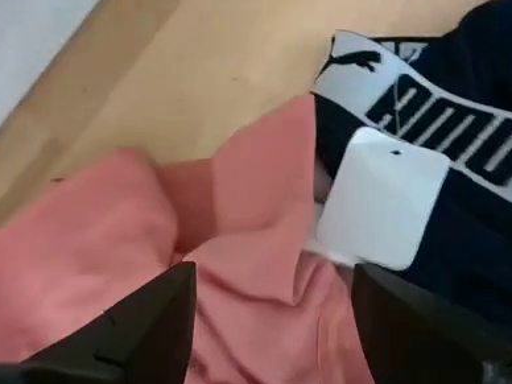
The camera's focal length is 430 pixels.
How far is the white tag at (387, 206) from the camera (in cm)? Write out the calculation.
Real span ≈ 3.2 cm
Opposite edges: (332, 186), (427, 222)
Apparent span = √((427 - 332)² + (222 - 186)²) = 102 px
Depth = focal length · real span / apparent span = 430 · 3.2 / 102 = 13.5 cm
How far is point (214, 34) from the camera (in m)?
0.207
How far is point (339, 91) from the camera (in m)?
0.167
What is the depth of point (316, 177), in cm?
15.4
